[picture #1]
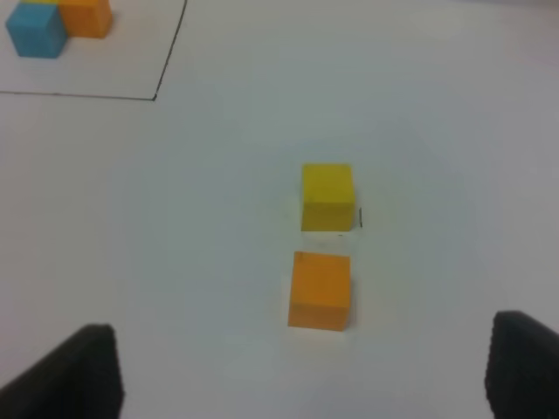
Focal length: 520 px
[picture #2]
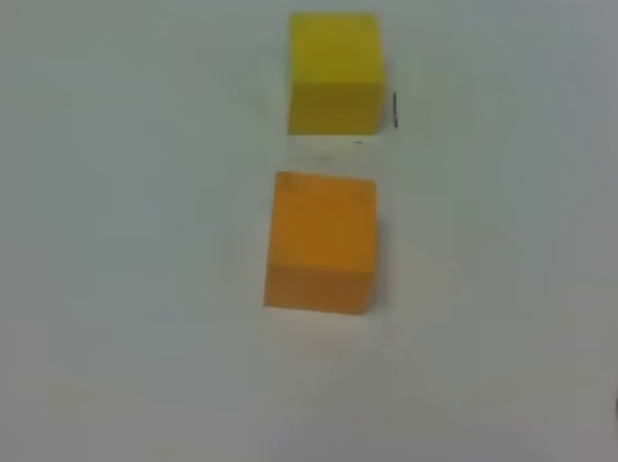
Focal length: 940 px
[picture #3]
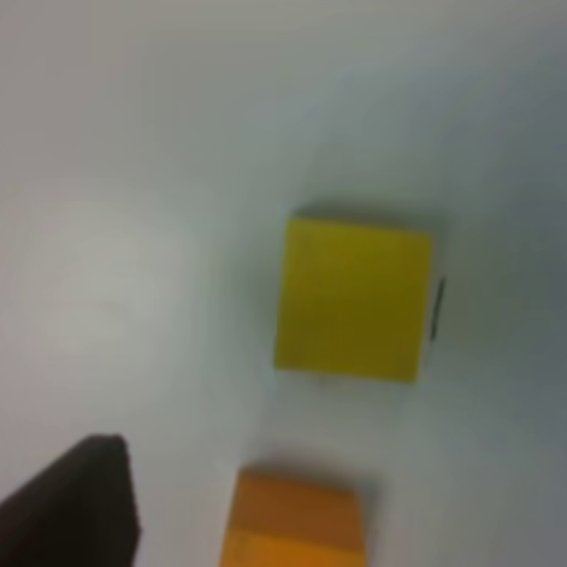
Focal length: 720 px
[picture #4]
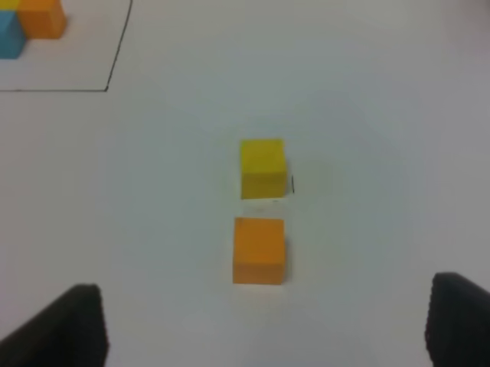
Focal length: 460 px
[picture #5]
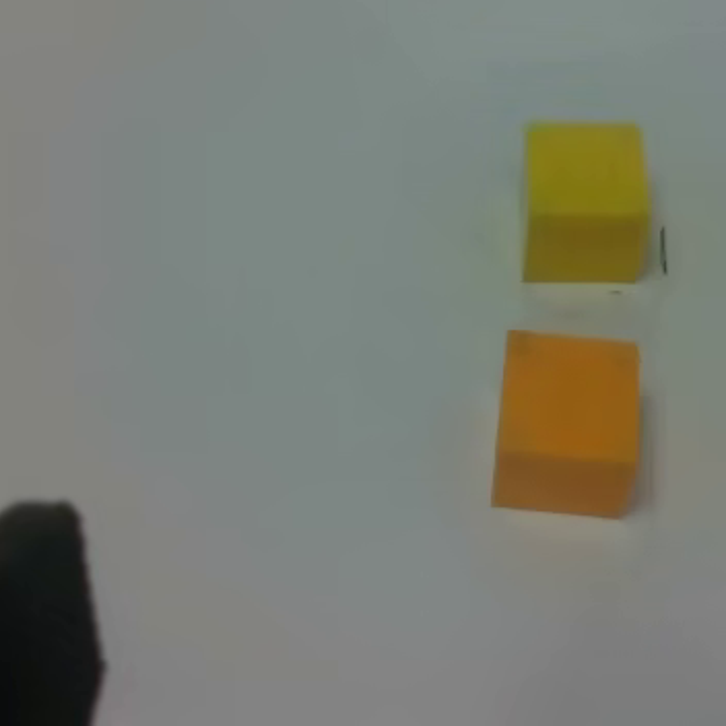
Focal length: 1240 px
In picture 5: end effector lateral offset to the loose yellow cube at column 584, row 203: Right: 3.5 cm
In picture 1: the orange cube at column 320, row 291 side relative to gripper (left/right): Right
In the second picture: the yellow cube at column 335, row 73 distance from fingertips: 28.9 cm
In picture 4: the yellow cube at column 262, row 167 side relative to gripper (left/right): Right
